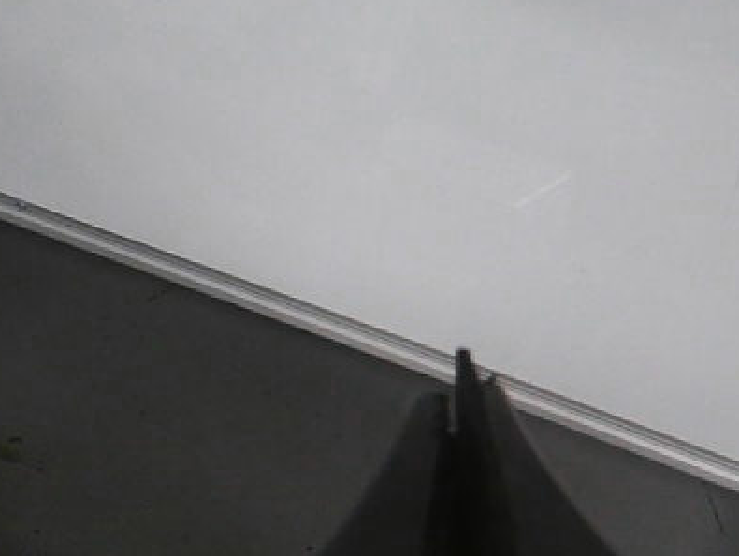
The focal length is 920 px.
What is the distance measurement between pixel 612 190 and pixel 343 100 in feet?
0.420

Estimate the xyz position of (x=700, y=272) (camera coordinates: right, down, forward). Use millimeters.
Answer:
(146, -2, 397)

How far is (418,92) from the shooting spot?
1.315 feet

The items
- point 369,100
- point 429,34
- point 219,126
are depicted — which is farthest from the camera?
point 219,126

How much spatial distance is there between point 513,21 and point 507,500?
30.9cm

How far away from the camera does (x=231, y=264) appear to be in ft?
1.650

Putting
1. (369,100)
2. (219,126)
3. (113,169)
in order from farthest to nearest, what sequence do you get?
(113,169), (219,126), (369,100)

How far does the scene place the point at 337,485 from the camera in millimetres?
1157

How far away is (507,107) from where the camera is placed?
0.388 metres

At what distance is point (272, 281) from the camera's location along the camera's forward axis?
0.499 meters

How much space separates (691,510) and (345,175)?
84.5 centimetres

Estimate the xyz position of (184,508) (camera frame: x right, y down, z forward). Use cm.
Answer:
(-22.1, 27.6, 116.7)

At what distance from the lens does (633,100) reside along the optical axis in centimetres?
36.4

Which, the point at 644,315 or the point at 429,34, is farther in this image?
the point at 644,315

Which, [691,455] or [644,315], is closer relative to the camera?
[644,315]

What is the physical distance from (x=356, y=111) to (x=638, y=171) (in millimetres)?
130

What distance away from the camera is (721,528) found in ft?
3.613

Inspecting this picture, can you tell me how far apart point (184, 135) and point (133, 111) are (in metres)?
0.029

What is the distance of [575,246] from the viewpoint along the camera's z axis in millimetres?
414

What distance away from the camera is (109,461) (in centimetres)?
119.7

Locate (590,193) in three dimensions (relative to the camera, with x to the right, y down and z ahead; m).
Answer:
(0.097, -0.037, 0.396)

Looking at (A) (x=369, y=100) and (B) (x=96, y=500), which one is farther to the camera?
(B) (x=96, y=500)

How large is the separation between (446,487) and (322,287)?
1.307 feet
